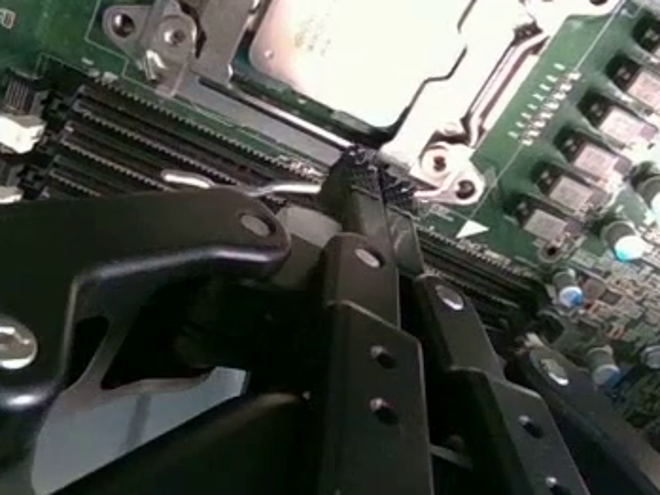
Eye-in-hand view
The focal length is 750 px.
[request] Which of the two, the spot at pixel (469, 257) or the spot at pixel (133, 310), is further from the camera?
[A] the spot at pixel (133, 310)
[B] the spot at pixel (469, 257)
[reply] B
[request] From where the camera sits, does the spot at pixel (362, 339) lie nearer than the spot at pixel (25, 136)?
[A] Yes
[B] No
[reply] A
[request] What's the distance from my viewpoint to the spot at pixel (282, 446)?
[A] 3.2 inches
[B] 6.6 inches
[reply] A
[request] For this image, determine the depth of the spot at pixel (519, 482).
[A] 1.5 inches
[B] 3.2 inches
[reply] B
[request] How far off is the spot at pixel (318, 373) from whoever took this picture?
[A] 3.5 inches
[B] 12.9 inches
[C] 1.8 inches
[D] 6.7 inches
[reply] A
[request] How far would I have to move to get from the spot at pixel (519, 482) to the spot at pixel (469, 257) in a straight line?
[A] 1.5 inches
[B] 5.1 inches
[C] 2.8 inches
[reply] B
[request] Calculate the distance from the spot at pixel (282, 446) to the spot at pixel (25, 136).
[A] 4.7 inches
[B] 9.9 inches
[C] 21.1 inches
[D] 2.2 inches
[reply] A
